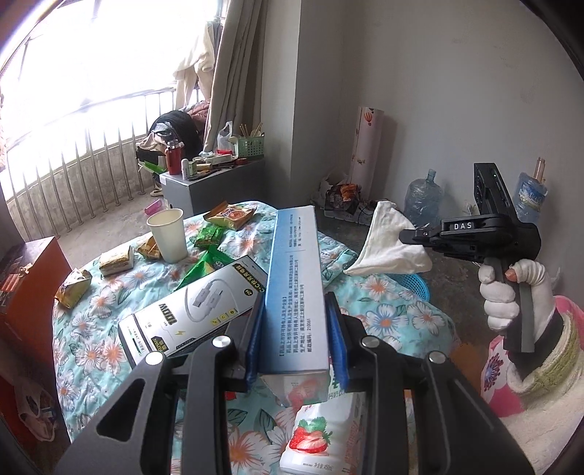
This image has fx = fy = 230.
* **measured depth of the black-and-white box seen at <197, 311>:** 0.233 m
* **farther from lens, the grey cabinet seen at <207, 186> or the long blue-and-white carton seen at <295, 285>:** The grey cabinet
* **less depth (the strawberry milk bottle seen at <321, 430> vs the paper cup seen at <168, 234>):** The strawberry milk bottle
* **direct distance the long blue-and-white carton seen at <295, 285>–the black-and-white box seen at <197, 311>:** 0.173 m
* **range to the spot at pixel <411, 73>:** 1.051 m
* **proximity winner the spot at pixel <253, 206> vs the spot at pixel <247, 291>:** The spot at pixel <247, 291>
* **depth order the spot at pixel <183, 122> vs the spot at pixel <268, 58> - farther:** The spot at pixel <183, 122>
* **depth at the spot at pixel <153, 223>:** 0.358 m
